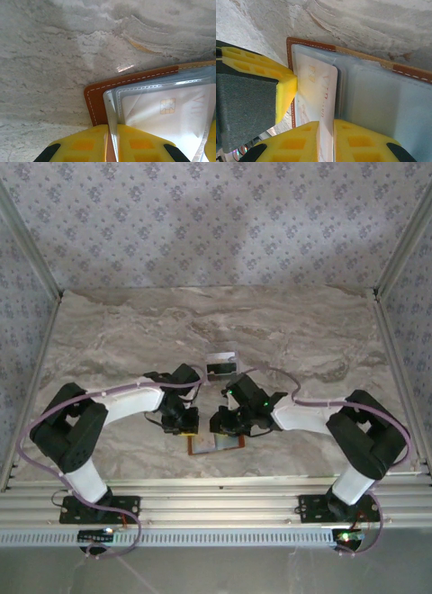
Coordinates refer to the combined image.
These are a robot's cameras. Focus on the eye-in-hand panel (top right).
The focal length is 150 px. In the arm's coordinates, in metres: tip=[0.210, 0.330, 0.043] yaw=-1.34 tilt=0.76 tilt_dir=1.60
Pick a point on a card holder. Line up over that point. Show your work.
Card holder: at (417, 73)
Going straight down, the gripper lands at: (340, 117)
Error right in the picture ~ 0.039 m
Error up in the picture ~ 0.037 m
Picture right, in the arm's axes = (cos(yaw), sin(yaw)) = (cos(-1.34), sin(-1.34)) = (0.229, -0.973)
Picture up, in the arm's axes = (-sin(yaw), cos(yaw)) = (0.973, 0.229)
Move = error right * picture right + error up * picture up = 0.039 * (0.229, -0.973) + 0.037 * (0.973, 0.229) = (0.045, -0.029) m
Goal = tip + move = (0.210, 0.330) + (0.045, -0.029) = (0.255, 0.301) m
Distance to move = sqrt(0.045**2 + (-0.029)**2) = 0.054 m
Lined up before moving (within 0.02 m)? 0.054 >= 0.02, so no
